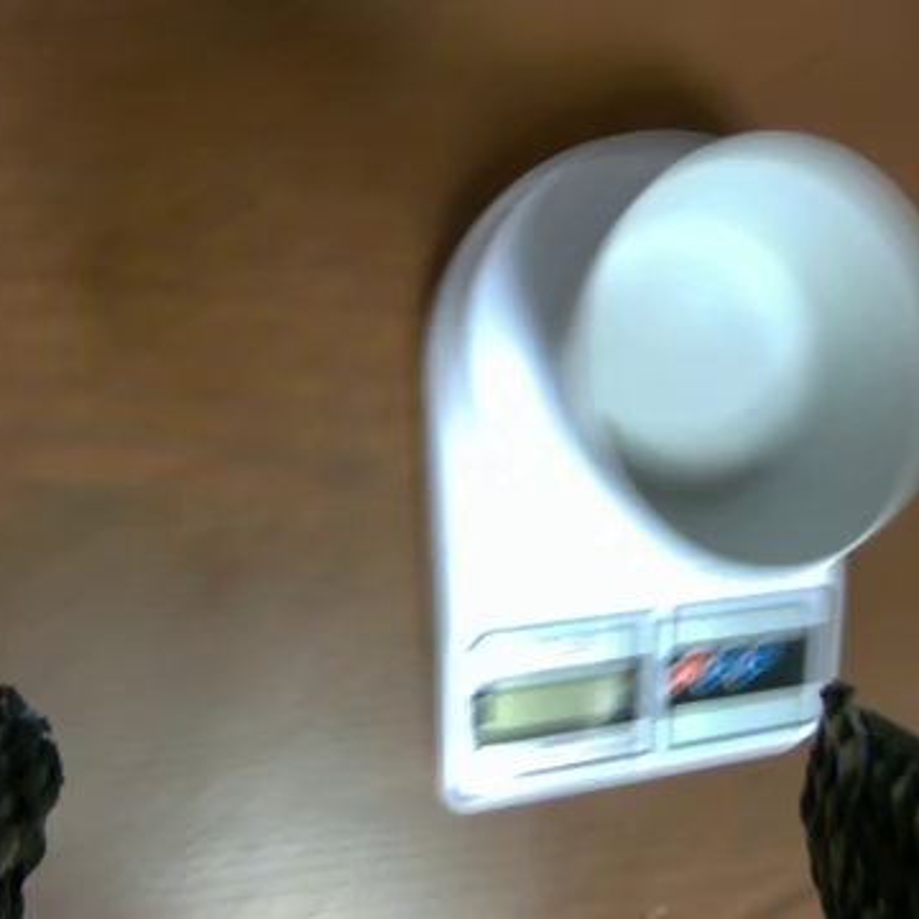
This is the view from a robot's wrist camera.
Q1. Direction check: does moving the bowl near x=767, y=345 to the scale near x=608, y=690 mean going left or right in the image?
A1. Left.

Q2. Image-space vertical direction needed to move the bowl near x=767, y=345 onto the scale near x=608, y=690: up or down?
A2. Down.

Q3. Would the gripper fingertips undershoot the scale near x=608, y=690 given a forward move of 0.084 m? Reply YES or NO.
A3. YES.

